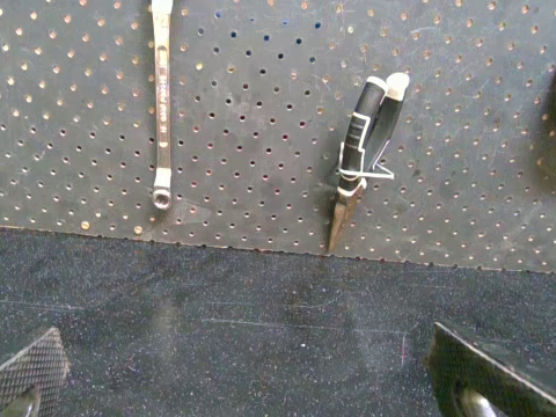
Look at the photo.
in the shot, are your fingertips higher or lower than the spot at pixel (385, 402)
higher
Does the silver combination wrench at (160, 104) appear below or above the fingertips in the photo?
above
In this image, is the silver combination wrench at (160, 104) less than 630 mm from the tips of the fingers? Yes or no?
yes
